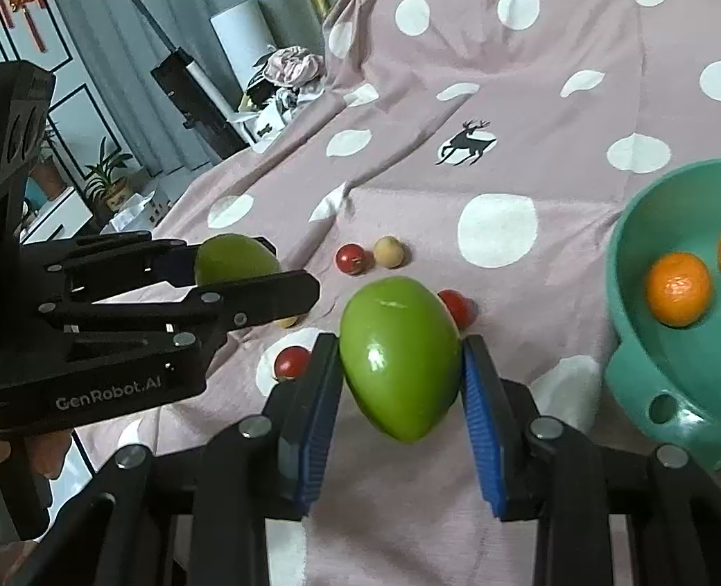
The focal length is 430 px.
Seen from the camera, the point at <147, 2> lies at a depth of 53.2 inches.
Seen from the camera, the point at <93, 62> lies at a depth of 71.8 inches.
Seen from the camera, the point at <454, 526> lies at a depth of 7.2 inches.
Seen from the camera, the point at <301, 97> lies at a depth of 31.9 inches.
Seen from the camera, the point at <395, 311> lies at a depth of 4.2 inches.
